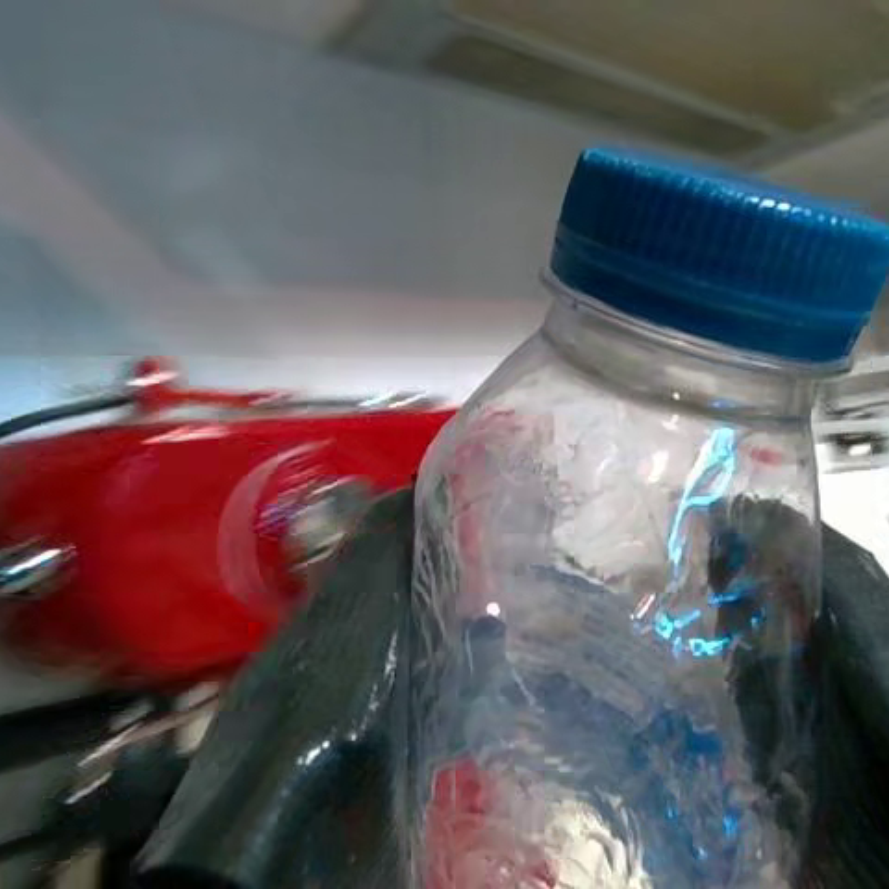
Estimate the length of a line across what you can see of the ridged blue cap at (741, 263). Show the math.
Actual span ~ 2.8 cm
Edge pixels: (561, 213), (875, 301)
Span in pixels = sqrt((875 - 561)**2 + (301 - 213)**2) = 326 px
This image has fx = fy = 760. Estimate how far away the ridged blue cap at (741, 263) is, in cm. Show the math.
Distance = focal length * actual span / span in pixels = 760 * 2.8 / 326 = 6.5 cm
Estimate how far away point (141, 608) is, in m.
0.27
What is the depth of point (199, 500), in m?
0.28
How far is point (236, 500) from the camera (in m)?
0.29
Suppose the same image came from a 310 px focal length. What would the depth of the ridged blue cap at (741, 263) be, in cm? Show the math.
Distance = focal length * actual span / span in pixels = 310 * 2.8 / 326 = 2.7 cm
